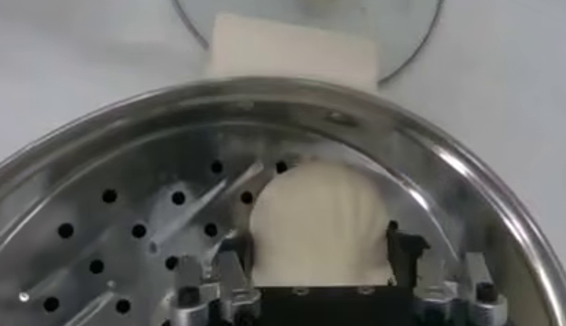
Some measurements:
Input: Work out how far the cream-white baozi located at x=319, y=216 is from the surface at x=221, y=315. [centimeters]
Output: 8.9 centimeters
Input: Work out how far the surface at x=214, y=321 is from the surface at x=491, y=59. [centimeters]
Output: 41.8 centimeters
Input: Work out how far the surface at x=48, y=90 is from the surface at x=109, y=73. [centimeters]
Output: 4.9 centimeters
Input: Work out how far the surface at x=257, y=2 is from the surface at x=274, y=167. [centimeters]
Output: 21.9 centimeters
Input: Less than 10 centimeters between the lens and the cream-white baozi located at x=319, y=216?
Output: no
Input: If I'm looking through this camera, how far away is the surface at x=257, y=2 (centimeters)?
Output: 40.7 centimeters
